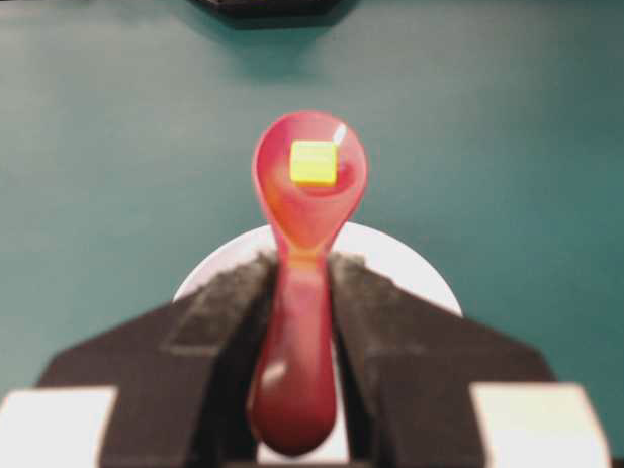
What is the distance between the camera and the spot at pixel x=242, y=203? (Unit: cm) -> 46.9cm
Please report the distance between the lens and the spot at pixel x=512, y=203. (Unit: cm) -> 47.2cm
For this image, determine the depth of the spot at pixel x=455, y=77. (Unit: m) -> 0.563m
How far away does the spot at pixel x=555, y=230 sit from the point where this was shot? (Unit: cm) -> 45.6cm
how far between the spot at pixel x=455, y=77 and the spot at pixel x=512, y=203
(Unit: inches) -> 5.8in
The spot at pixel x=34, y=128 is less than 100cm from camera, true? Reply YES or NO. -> YES
